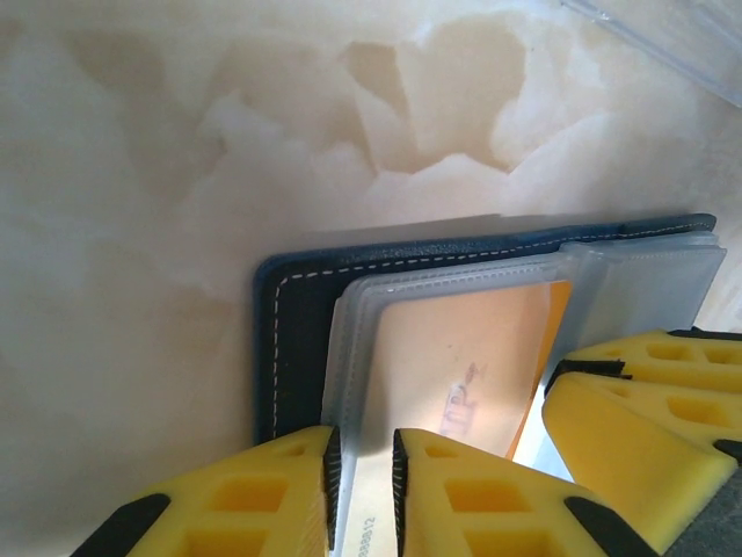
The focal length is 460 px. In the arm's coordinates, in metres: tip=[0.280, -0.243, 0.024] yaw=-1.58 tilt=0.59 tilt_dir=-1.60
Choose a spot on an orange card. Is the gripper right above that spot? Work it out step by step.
Orange card: at (465, 348)
Where the gripper would land: (362, 443)
Error right in the image ≈ 0.025 m
Error up in the image ≈ 0.016 m
Image right, in the arm's axes = (cos(yaw), sin(yaw)) = (cos(-1.58), sin(-1.58)) = (-0.009, -1.000)
Image up, in the arm's axes = (-sin(yaw), cos(yaw)) = (1.000, -0.009)
Move = error right × image right + error up × image up = 0.025 × (-0.009, -1.000) + 0.016 × (1.000, -0.009) = (0.016, -0.025) m
New position = tip + move = (0.280, -0.243) + (0.016, -0.025) = (0.296, -0.268) m
Length of the move = √(0.016² + (-0.025)²) = 0.030 m
Lined up (within 0.02 m)? 0.030 ≥ 0.02, so no
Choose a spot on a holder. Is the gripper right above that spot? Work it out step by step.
Holder: at (296, 337)
Where the gripper would land: (362, 443)
Error right in the image ≈ -0.011 m
Error up in the image ≈ 0.029 m
Image right, in the arm's axes = (cos(yaw), sin(yaw)) = (cos(-1.58), sin(-1.58)) = (-0.009, -1.000)
Image up, in the arm's axes = (-sin(yaw), cos(yaw)) = (1.000, -0.009)
Move = error right × image right + error up × image up = -0.011 × (-0.009, -1.000) + 0.029 × (1.000, -0.009) = (0.029, 0.011) m
New position = tip + move = (0.280, -0.243) + (0.029, 0.011) = (0.309, -0.232) m
Length of the move = √(0.029² + 0.011²) = 0.031 m
Lined up (within 0.02 m)? 0.031 ≥ 0.02, so no
